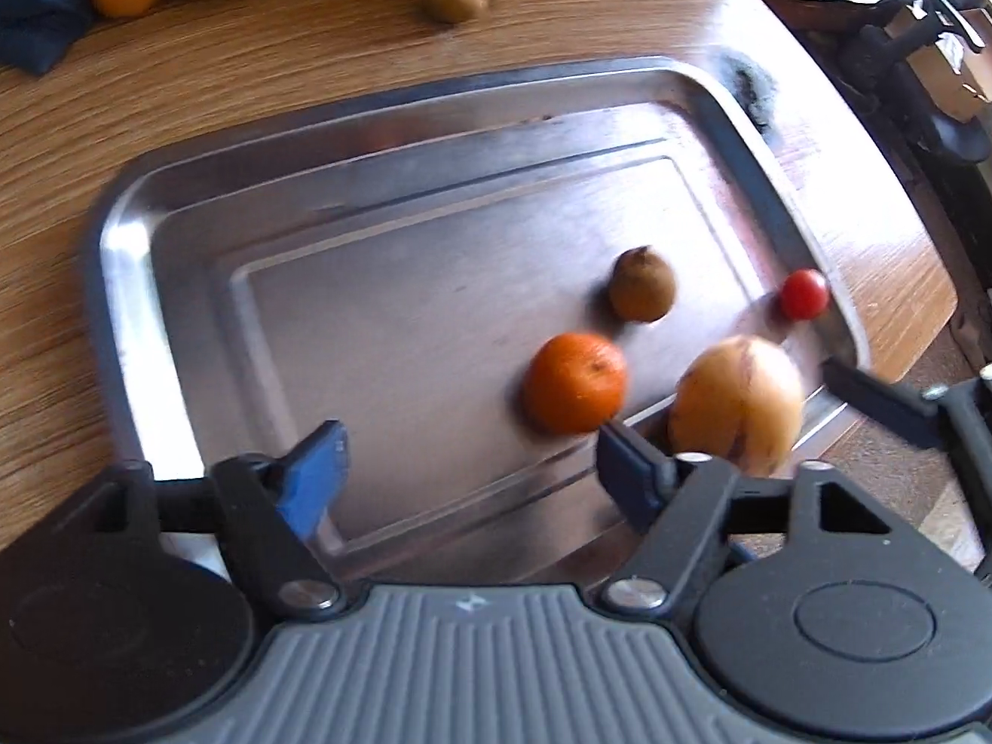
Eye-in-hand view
Distance from camera: which is greater, the striped pepino melon at (734, 403) or the cherry tomato at (803, 293)? Reply in plain English. It's the cherry tomato.
How much is the width of the small brown fruit at (642, 285)? Measure in centimeters. Reply in plain English. Probably around 2.6 cm.
Distance of the orange mandarin at (577, 383) from the lens? Measure in centimeters. Reply in plain English. Around 16.9 cm.
how far apart the striped pepino melon at (734, 403) and the steel tray at (120, 256)
Measure in centimeters. Reply in plain English. Approximately 20.7 cm.
